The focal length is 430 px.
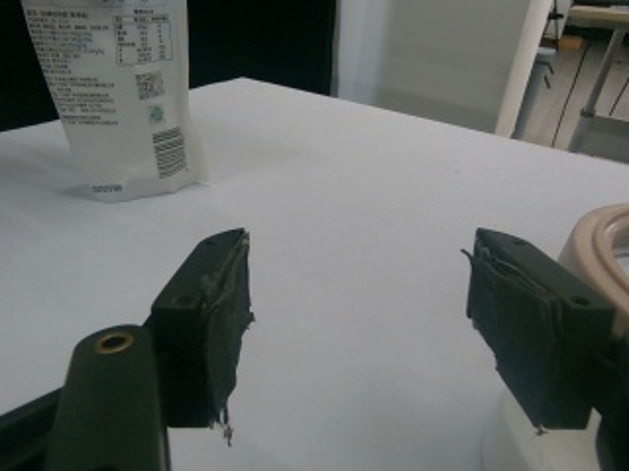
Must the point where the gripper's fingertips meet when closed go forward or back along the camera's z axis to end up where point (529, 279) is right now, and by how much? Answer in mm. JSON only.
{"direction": "back", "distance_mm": 35}

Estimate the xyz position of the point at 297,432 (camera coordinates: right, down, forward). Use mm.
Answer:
(-6, 73, 158)

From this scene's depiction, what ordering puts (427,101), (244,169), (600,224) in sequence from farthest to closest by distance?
(427,101)
(244,169)
(600,224)

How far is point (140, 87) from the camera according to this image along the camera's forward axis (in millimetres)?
262

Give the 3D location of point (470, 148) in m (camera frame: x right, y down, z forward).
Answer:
(0.154, -0.086, 0.417)

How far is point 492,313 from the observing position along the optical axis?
87 mm

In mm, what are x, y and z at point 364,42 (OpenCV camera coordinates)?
(204, -784, 1721)

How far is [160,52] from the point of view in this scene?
259 mm

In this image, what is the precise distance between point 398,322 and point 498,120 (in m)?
1.649

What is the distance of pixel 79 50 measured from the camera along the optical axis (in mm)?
245

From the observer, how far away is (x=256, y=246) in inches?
10.09

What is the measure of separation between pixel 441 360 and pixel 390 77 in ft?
5.637

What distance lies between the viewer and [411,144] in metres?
0.414

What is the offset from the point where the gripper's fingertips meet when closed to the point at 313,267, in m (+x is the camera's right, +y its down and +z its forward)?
(-0.012, 0.012, 0.129)

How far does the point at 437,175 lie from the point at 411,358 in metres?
0.205

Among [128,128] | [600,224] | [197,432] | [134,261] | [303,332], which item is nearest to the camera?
[600,224]

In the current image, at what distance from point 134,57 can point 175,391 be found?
0.238 meters

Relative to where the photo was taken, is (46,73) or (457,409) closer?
(457,409)

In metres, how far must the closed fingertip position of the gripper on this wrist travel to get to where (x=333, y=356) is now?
0.090

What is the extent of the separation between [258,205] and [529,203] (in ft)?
0.676

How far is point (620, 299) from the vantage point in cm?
8.3

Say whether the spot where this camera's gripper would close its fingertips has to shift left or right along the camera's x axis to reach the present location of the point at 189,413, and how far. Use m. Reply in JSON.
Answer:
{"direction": "left", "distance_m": 0.033}

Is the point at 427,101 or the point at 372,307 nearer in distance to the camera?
the point at 372,307

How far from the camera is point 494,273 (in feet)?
0.281

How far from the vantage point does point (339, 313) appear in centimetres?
21.2

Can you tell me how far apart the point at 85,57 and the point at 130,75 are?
2.5 centimetres
